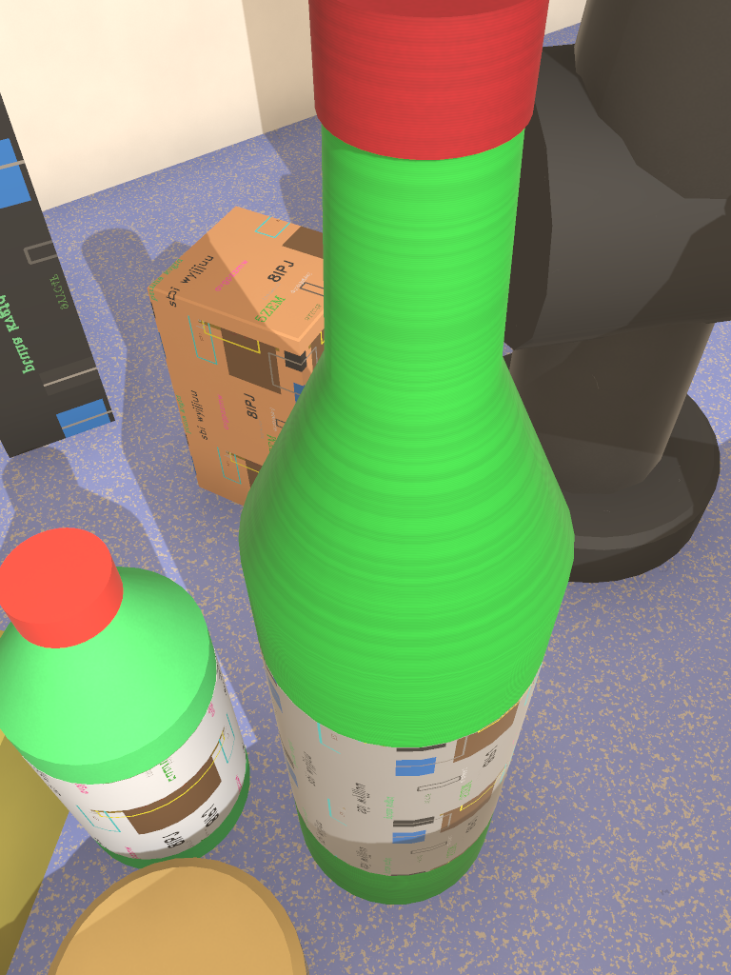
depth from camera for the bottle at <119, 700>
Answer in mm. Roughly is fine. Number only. 236
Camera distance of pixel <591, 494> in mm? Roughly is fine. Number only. 390
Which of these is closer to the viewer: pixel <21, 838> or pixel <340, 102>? pixel <340, 102>
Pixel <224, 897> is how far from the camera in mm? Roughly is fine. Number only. 284
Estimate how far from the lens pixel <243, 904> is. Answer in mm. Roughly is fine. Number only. 282
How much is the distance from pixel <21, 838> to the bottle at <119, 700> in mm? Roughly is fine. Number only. 105
